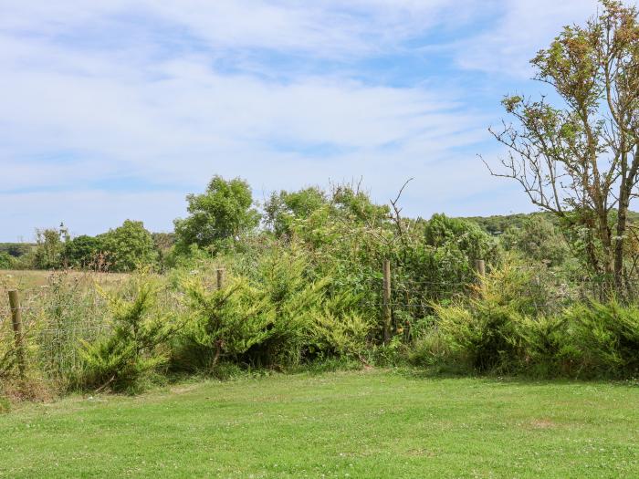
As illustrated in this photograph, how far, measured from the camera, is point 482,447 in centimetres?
552

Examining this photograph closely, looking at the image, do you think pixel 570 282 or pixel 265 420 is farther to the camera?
pixel 570 282

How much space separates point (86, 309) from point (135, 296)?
88 cm

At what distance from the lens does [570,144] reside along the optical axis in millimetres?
10938

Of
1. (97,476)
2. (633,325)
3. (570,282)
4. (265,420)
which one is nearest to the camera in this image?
(97,476)

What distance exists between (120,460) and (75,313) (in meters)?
4.42

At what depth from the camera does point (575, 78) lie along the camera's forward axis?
10.7 m

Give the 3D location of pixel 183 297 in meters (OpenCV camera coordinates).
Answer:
(-2.38, 1.02, 10.94)

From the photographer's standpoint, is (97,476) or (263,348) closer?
(97,476)

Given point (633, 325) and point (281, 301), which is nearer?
point (633, 325)

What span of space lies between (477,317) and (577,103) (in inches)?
166

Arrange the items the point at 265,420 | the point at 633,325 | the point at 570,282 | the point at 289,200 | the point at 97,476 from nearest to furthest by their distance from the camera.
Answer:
the point at 97,476 → the point at 265,420 → the point at 633,325 → the point at 570,282 → the point at 289,200

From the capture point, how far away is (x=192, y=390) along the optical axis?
371 inches

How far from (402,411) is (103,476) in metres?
3.31

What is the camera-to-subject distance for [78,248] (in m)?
42.3

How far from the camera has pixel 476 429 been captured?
6219mm

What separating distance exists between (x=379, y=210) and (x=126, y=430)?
9795 mm

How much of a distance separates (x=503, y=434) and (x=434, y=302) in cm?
582

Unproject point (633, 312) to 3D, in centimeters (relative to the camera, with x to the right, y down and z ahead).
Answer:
(424, 99, 848)

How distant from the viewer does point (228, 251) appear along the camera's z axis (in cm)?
2000

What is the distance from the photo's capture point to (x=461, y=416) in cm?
677

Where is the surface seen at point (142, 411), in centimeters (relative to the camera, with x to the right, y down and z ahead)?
(-219, 214, 777)

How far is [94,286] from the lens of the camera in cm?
991
